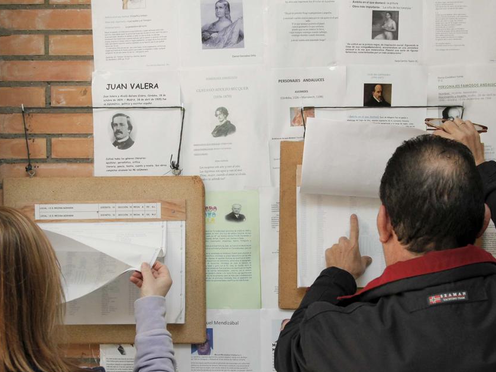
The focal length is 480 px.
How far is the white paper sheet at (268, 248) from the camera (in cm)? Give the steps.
Endpoints: (269, 187), (268, 308)
Actual size ≈ 38.6 cm
Size in pixels = √((269 − 268)² + (308 − 187)²) = 121 px
Depth = focal length × actual size ÷ size in pixels = 480 × 38.6 ÷ 121 = 153.1 cm
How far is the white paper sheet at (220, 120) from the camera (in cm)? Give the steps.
Endpoints: (227, 66), (227, 190)
Actual size ≈ 39.4 cm
Size in pixels = 190 − 66 = 124 px
Depth = focal length × actual size ÷ size in pixels = 480 × 39.4 ÷ 124 = 152.5 cm
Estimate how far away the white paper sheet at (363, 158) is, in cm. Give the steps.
Endpoints: (306, 123), (426, 132)
Actual size ≈ 35.2 cm
Size in pixels = √((426 − 306)² + (132 − 123)²) = 120 px
Depth = focal length × actual size ÷ size in pixels = 480 × 35.2 ÷ 120 = 140.8 cm
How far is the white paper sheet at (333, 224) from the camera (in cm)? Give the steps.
Endpoints: (298, 188), (298, 287)
Actual size ≈ 30.4 cm
Size in pixels = 287 − 188 = 99 px
Depth = focal length × actual size ÷ size in pixels = 480 × 30.4 ÷ 99 = 147.4 cm
